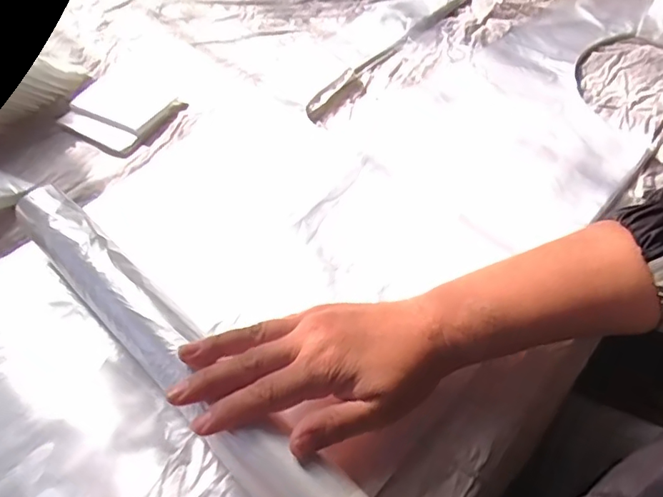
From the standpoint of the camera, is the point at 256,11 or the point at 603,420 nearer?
the point at 603,420

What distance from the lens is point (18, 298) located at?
0.378 meters

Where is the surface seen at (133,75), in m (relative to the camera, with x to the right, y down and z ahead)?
(-0.202, -0.177, 0.543)

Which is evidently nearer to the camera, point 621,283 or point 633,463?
point 633,463

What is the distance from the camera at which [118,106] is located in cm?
50.8

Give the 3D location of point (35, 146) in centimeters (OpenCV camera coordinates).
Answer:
(-26.9, -9.3, 48.2)

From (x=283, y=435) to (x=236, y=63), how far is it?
1.308 feet

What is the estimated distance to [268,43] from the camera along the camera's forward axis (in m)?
0.567

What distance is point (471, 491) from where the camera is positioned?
0.302 meters

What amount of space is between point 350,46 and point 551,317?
37.1 centimetres

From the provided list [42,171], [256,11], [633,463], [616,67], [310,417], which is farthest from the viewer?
[256,11]

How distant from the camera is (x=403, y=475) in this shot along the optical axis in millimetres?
305

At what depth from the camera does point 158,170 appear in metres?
0.464

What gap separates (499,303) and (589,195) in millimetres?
181

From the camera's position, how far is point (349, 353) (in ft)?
0.934

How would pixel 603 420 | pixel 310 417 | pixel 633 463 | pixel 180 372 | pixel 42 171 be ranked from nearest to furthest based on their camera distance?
pixel 633 463
pixel 310 417
pixel 180 372
pixel 603 420
pixel 42 171

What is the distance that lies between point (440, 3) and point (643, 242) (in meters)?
0.403

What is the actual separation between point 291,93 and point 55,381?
32.0 cm

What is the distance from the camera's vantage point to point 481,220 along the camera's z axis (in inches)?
17.51

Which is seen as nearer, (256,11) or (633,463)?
(633,463)

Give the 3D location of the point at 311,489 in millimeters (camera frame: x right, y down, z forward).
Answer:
(-10, 122, 269)

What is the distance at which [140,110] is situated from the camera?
506 millimetres

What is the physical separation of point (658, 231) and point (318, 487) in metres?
0.222
